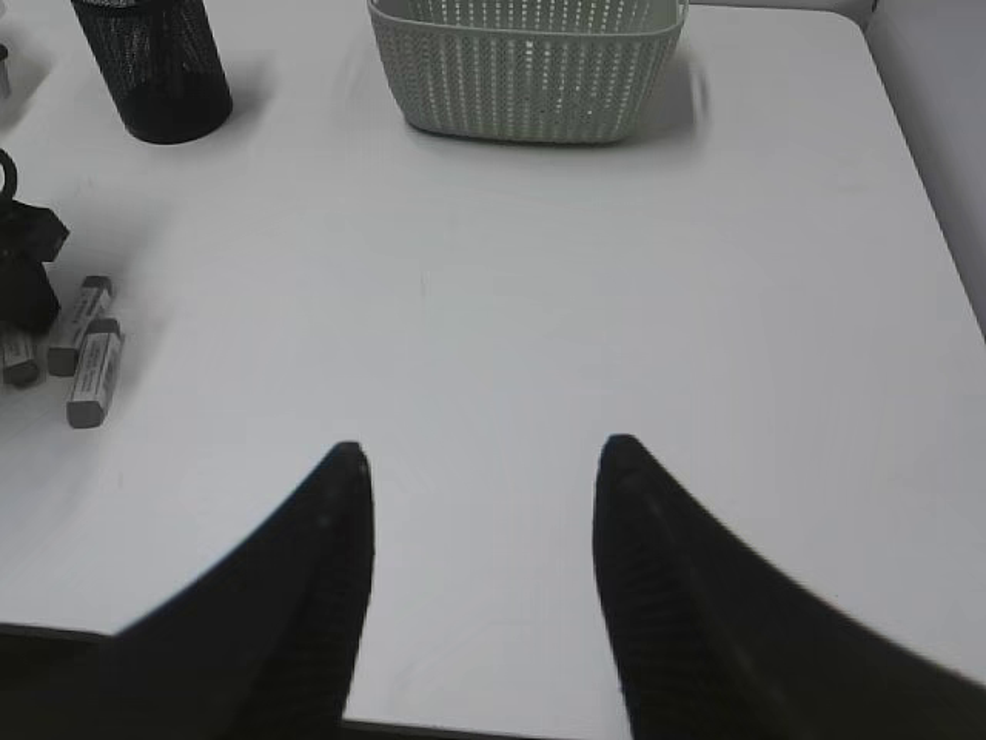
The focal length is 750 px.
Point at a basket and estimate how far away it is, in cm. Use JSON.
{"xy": [509, 70], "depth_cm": 48.3}
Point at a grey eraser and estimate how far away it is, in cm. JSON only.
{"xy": [94, 299], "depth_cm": 43.2}
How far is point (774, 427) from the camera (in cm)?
39.4
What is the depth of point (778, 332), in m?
0.433
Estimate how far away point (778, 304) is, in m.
0.447
